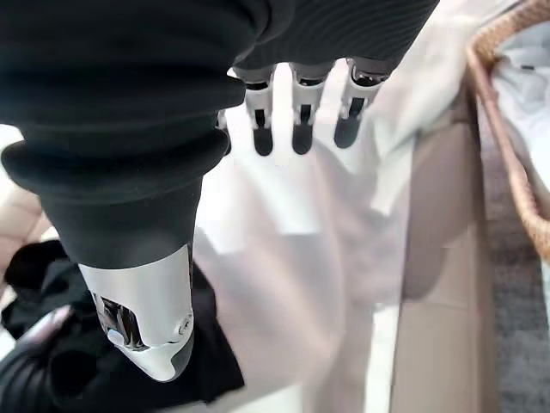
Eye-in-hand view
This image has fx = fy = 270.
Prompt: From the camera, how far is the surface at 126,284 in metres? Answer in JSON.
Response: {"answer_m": 0.075}

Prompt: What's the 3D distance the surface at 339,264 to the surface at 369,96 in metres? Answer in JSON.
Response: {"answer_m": 0.188}

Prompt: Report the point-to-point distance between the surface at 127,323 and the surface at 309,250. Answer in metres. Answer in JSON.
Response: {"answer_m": 0.207}

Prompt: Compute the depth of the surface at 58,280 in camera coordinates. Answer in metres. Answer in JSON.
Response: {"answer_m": 0.234}

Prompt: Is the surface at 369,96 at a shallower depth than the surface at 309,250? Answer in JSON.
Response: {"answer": true}

